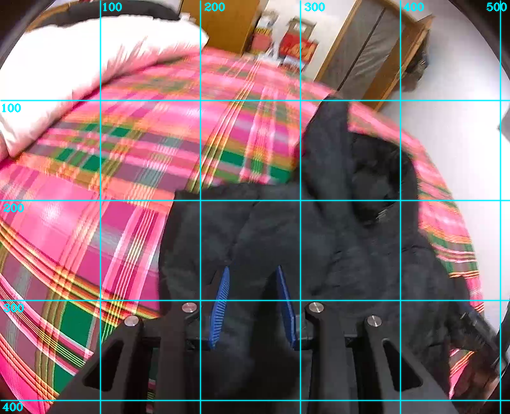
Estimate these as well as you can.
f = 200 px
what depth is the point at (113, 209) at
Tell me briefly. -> Approximately 185 mm.
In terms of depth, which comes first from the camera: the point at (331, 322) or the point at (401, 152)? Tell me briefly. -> The point at (331, 322) is in front.
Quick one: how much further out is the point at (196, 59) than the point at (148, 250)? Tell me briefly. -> The gap is 399 mm.
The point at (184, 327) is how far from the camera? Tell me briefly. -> 63 mm, roughly.
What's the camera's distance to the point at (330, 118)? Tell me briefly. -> The depth is 258 mm.
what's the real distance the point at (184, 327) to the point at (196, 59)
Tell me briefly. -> Approximately 884 mm.
